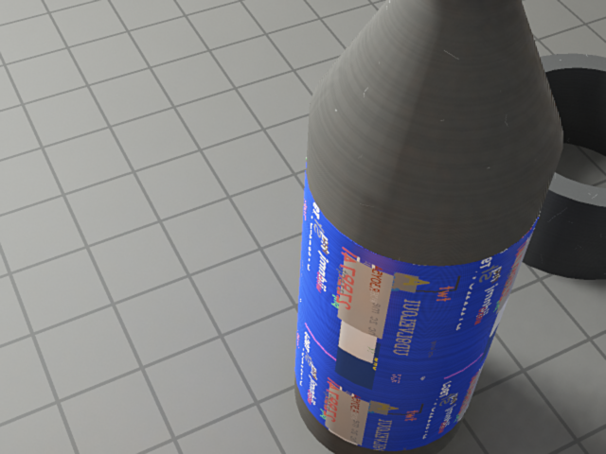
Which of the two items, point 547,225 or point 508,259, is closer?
point 508,259

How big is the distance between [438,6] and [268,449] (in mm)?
193

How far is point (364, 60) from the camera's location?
212mm

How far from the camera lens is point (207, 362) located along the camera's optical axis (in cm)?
34.9

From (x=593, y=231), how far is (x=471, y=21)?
0.622 feet

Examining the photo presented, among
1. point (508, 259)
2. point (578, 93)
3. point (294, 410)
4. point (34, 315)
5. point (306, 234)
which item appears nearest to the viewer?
point (508, 259)

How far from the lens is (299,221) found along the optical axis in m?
0.40

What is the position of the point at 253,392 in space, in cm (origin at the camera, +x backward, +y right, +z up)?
(-34.1, -1.9, -6.5)

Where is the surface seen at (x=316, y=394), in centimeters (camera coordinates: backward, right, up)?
(-30.6, 0.5, -5.9)

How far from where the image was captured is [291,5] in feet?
1.65

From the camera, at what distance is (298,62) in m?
0.47

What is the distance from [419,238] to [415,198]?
0.01 meters

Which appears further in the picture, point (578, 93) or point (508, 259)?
point (578, 93)

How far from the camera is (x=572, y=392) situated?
34.6cm

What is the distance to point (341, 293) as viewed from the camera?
0.25 metres

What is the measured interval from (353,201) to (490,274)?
46 millimetres

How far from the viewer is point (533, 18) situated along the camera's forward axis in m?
0.50

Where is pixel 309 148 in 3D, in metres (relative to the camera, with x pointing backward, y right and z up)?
(-0.236, 0.002, 0.021)

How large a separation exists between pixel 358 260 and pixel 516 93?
62 millimetres

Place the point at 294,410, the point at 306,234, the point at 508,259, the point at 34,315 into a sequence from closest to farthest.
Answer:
the point at 508,259, the point at 306,234, the point at 294,410, the point at 34,315

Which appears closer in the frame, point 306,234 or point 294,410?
point 306,234

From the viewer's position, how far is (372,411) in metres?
0.29

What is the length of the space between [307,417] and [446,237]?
0.13m
